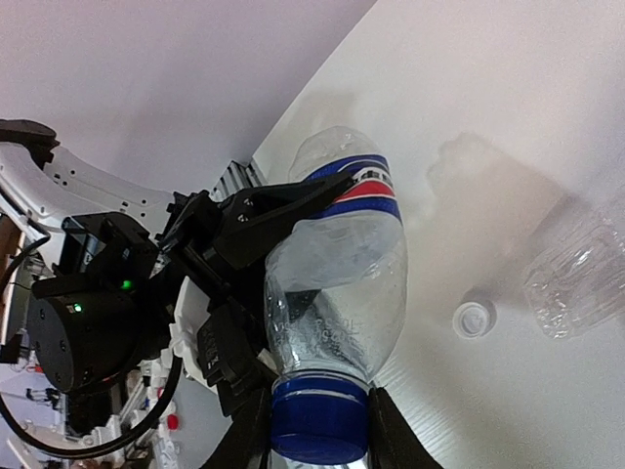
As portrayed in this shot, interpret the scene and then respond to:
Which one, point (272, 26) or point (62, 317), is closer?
point (62, 317)

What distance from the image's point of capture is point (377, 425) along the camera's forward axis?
2.90 inches

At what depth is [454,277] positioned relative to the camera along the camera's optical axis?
289 millimetres

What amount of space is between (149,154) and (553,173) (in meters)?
0.67

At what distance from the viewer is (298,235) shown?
159 millimetres

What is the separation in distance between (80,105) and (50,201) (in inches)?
14.90

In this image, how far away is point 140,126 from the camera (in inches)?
22.27

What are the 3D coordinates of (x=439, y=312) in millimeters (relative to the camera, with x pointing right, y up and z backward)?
(117, -73, -289)

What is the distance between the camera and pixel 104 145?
1.820ft

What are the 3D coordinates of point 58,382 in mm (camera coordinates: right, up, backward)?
(-149, -87, -141)

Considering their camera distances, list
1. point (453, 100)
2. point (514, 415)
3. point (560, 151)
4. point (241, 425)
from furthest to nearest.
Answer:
point (453, 100) → point (560, 151) → point (514, 415) → point (241, 425)

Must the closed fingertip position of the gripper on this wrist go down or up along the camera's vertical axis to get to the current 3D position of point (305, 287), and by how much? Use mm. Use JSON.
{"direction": "up", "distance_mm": 31}

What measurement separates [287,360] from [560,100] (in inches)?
13.28

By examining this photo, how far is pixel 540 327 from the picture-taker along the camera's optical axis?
218mm

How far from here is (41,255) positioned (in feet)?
0.77

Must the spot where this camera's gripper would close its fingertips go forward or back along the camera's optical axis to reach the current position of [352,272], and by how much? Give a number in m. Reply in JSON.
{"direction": "forward", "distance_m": 0.038}

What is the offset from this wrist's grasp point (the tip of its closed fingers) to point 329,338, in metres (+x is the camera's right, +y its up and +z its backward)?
(0.004, 0.018, -0.015)

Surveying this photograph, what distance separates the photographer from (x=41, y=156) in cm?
30.9

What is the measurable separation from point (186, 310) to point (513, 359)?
24.6cm

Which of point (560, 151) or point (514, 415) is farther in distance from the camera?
point (560, 151)

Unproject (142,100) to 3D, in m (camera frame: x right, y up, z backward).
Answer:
(-0.323, 0.250, -0.534)

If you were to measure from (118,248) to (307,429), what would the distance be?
8.01 inches

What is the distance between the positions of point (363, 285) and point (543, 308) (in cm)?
19.5

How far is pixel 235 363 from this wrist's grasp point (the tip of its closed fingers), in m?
0.04

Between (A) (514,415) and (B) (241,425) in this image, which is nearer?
(B) (241,425)

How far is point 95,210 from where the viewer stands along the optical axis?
0.27 meters

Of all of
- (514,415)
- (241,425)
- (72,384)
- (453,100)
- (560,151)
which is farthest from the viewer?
(453,100)
